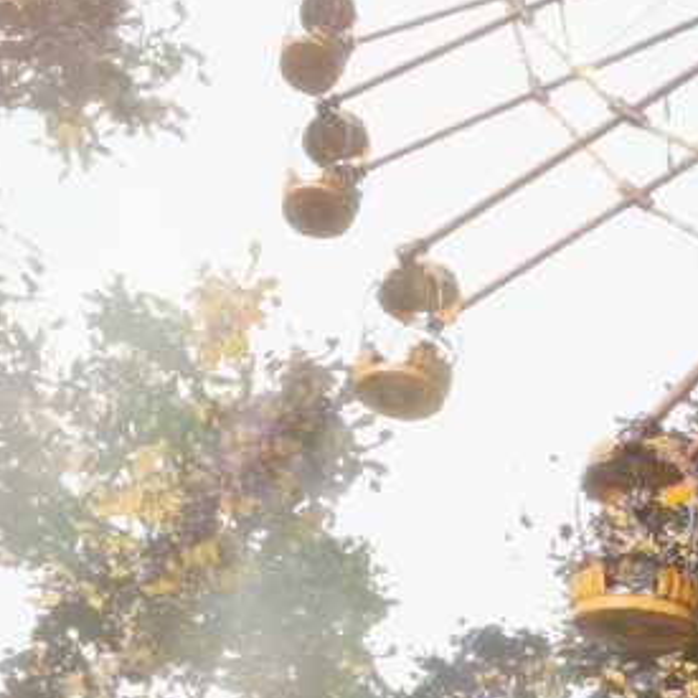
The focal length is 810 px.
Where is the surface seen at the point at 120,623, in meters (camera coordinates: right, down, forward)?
(-11.26, 13.56, 38.01)

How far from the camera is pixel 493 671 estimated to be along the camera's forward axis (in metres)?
27.0

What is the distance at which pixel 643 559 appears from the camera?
24149 millimetres

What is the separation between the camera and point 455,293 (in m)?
15.7

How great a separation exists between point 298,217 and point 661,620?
11.5m

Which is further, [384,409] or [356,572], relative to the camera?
[356,572]

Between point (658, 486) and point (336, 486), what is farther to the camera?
point (336, 486)

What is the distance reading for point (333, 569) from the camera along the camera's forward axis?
127 feet

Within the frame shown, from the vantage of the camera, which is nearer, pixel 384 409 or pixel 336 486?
pixel 384 409

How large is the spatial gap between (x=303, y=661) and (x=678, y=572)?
35.0 meters

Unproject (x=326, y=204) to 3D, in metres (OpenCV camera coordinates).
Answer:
(-0.55, -3.01, 17.95)

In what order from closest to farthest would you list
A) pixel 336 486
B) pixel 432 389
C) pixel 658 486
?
pixel 658 486
pixel 432 389
pixel 336 486

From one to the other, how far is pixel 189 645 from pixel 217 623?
2889 mm

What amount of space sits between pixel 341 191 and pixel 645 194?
6077 mm

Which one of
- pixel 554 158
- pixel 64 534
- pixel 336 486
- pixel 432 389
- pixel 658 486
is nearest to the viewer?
pixel 658 486

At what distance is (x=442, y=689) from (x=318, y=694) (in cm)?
1350

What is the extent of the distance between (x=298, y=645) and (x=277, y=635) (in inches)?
201

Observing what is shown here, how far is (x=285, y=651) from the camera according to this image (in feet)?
131

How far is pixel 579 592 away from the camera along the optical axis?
10.7m

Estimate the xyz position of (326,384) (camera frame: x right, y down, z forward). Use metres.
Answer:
(-1.36, 2.16, 44.05)

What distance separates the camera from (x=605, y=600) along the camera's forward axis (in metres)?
10.4

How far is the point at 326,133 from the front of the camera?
19.6 metres

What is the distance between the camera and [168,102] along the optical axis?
32534 mm
